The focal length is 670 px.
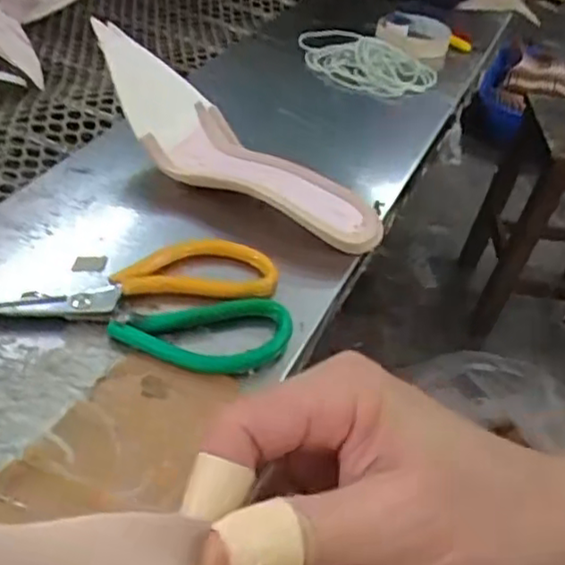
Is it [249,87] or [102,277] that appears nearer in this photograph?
[102,277]

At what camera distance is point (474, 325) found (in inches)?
59.56

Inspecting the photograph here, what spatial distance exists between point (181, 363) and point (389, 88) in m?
0.399

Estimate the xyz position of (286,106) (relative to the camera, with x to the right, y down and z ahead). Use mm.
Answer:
(4, -170, 656)

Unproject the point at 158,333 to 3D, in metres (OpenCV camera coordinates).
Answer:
(-0.072, 0.030, 0.391)

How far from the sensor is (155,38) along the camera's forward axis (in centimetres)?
74.8

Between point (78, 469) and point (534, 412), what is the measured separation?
99.8cm

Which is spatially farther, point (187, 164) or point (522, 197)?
point (522, 197)

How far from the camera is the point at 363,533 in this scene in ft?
0.582

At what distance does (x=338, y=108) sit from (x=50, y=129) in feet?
0.884

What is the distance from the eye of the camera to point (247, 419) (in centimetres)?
18.6

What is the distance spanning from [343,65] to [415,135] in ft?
0.544

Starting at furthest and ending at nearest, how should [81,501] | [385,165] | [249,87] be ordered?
1. [385,165]
2. [249,87]
3. [81,501]

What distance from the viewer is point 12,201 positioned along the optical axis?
47.0cm

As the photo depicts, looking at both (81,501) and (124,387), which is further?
(124,387)

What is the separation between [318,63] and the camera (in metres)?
0.670

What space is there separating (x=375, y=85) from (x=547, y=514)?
524 millimetres

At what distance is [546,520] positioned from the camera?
19.6 centimetres

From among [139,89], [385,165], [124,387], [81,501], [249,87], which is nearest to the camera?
[81,501]

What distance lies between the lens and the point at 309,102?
654mm

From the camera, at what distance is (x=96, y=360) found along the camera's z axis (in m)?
0.377

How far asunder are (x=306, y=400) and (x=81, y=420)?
19.2 cm

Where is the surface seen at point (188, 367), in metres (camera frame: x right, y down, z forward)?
(-0.052, 0.048, 0.375)
